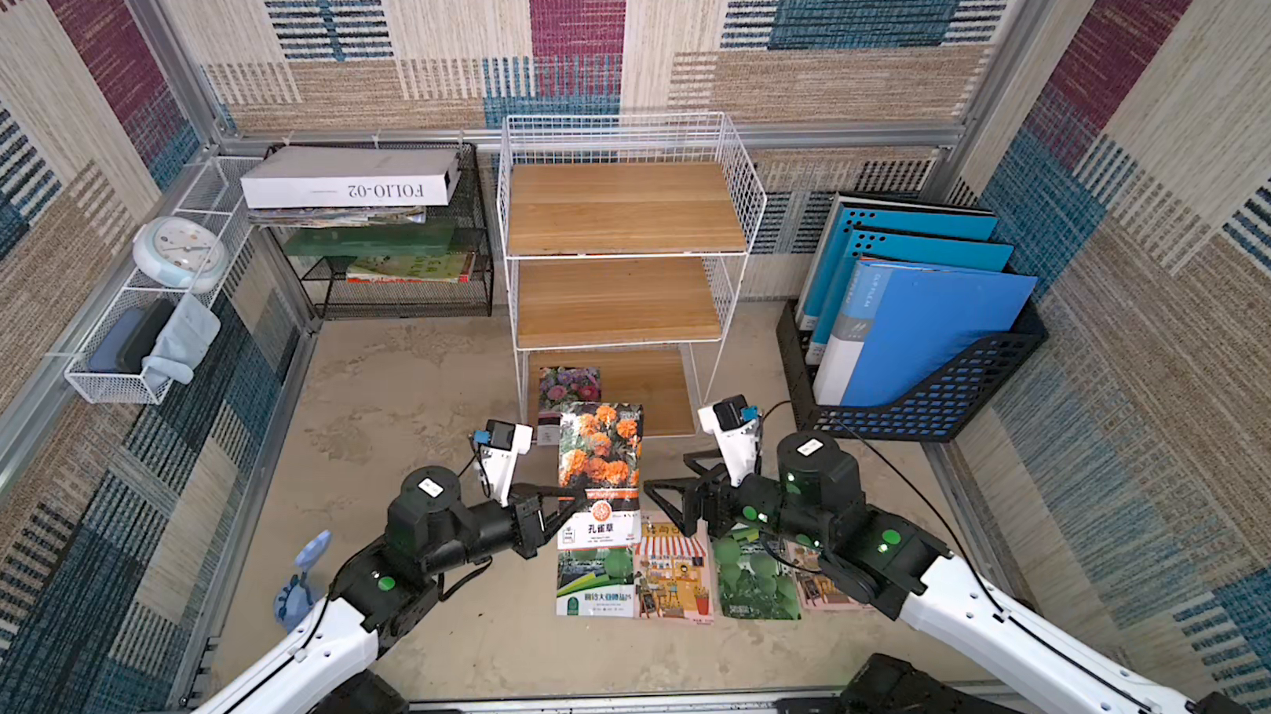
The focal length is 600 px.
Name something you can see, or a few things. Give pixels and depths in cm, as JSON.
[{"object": "white folio box", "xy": [279, 176], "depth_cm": 84.1}, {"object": "dark blue case", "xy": [131, 336], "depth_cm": 66.2}, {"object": "white round clock", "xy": [181, 253], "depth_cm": 76.5}, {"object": "red green book", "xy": [438, 267], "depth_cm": 102.8}, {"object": "green book in tray", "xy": [432, 239], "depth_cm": 103.3}, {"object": "black file holder", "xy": [939, 403], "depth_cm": 94.0}]
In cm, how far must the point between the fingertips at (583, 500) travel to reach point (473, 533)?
14.4
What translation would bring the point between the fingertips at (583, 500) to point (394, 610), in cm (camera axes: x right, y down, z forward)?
-17.8, 6.6, -16.1
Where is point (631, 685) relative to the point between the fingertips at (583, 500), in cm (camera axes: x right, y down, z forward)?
6.5, 26.5, 8.2
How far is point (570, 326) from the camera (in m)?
0.869
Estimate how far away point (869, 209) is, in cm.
93.4
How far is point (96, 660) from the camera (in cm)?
71.1
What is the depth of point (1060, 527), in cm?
82.0
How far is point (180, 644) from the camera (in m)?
0.862
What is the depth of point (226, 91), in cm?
89.7
